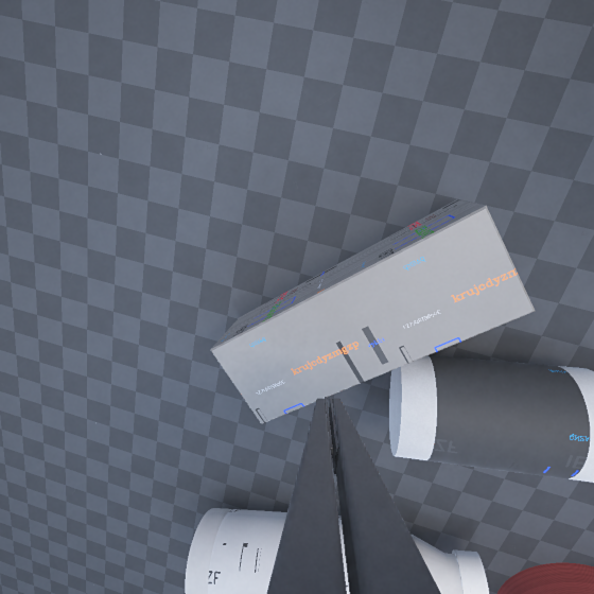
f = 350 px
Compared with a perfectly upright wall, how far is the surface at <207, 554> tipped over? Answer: 31 deg
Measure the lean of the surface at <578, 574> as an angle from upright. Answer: 3 deg
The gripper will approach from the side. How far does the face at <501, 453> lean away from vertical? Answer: 83 deg
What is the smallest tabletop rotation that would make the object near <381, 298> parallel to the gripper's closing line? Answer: 32 deg
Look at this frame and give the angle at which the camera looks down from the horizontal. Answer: 69 deg
